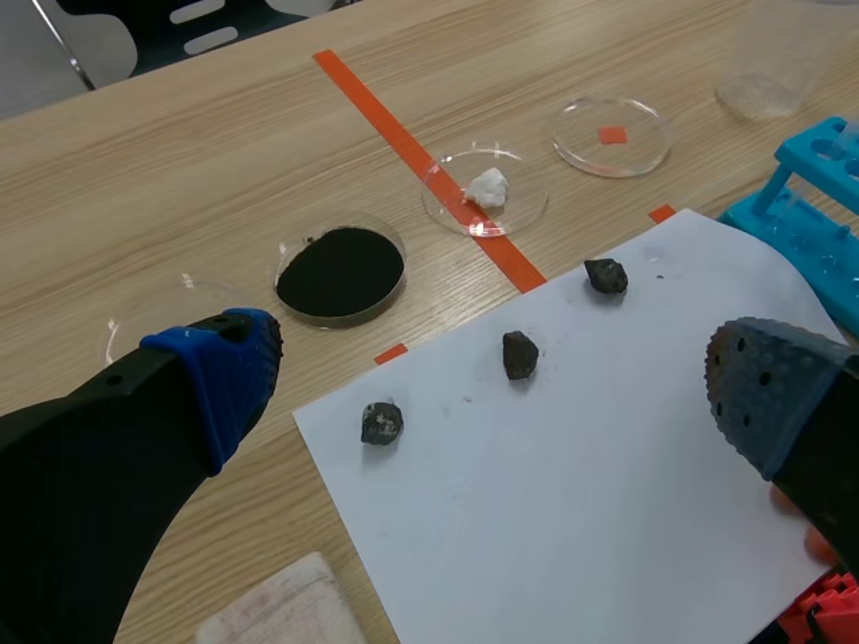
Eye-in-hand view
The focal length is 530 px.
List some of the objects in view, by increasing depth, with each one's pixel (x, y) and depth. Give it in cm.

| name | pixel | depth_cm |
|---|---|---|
| dark rock | [383, 423] | 27.1 |
| white paper sheet | [552, 466] | 27.5 |
| dark rock | [521, 356] | 29.4 |
| dark rock | [605, 275] | 32.2 |
| clear petri dish | [185, 299] | 33.9 |
| petri dish with black powder | [345, 271] | 34.4 |
| white chunk | [490, 189] | 36.7 |
| clear petri dish | [528, 197] | 38.0 |
| clear plastic cup | [783, 47] | 38.1 |
| clear petri dish | [604, 137] | 41.3 |

